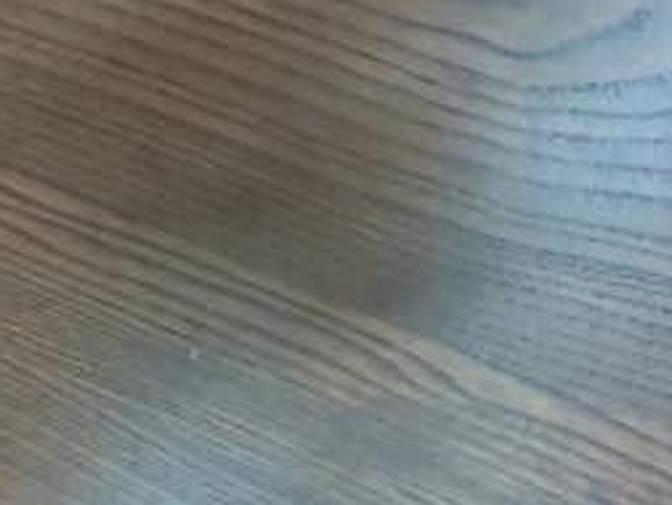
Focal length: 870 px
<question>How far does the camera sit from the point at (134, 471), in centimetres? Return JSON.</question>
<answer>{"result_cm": 32.5}</answer>
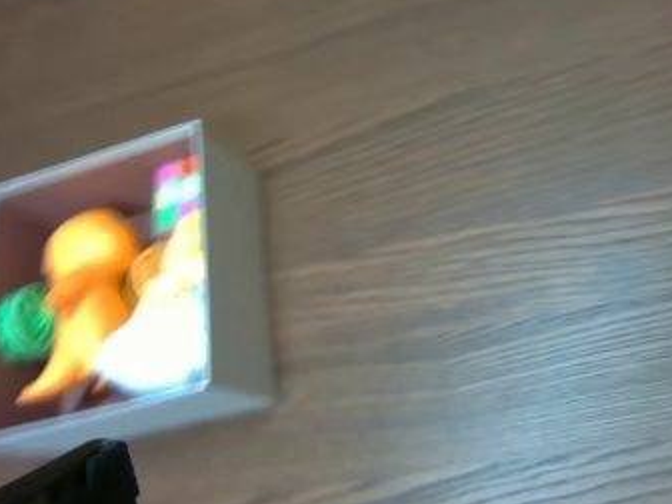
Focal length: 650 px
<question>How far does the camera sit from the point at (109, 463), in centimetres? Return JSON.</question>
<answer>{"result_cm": 9.6}</answer>
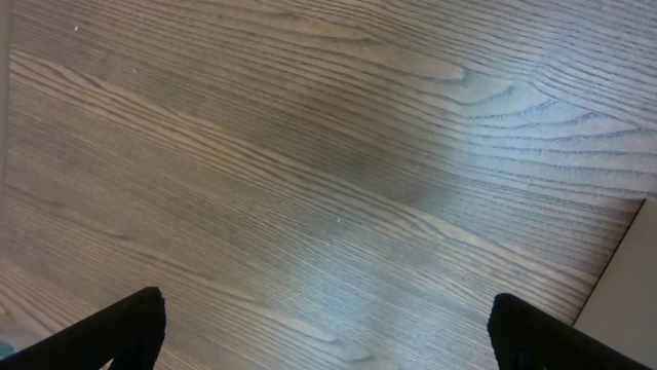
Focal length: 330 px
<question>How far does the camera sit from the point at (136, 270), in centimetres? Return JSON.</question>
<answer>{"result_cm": 39.8}</answer>
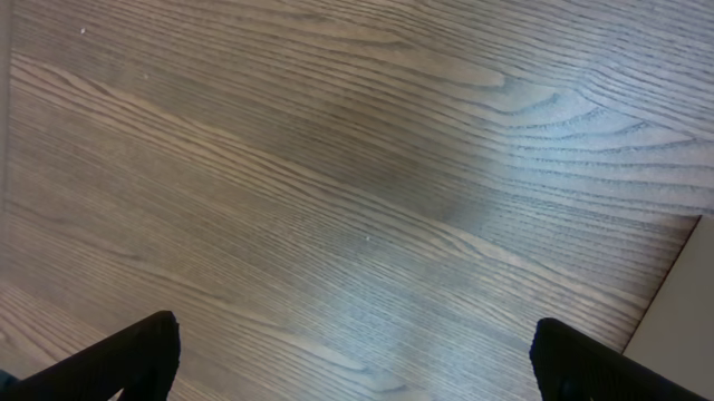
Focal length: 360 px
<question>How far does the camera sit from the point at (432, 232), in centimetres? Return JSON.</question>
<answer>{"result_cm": 30.4}</answer>
